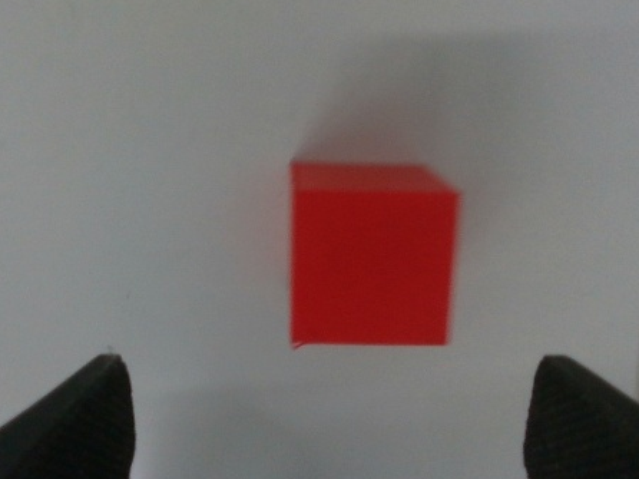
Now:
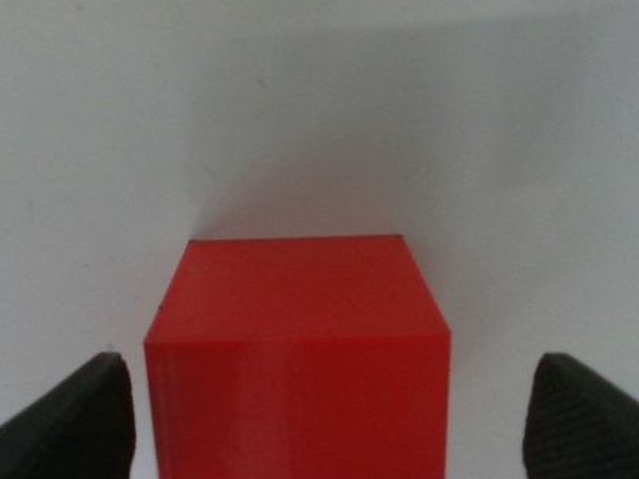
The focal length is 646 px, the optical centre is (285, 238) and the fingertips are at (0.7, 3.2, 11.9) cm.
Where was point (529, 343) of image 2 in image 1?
[508, 235]
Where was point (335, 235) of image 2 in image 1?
[383, 162]
